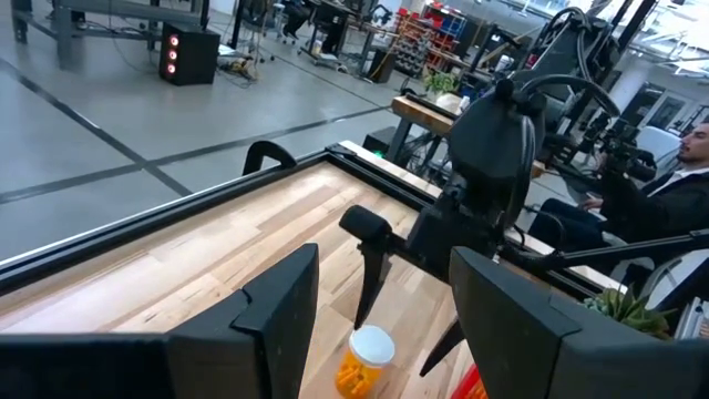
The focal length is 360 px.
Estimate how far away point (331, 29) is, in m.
5.033
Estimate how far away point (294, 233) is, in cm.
56.5
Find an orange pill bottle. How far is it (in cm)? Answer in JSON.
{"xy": [370, 350], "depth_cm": 33.9}
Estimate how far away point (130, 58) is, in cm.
356.8
